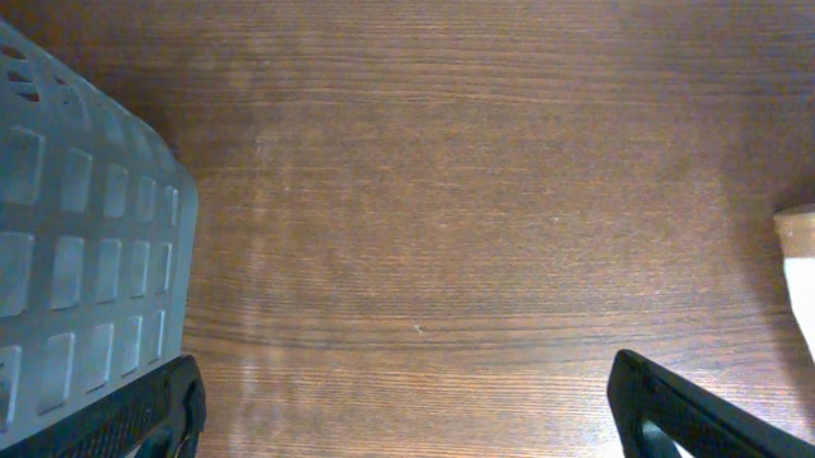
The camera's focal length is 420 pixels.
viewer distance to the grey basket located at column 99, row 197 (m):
0.170
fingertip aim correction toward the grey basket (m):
left 0.127; up 0.010
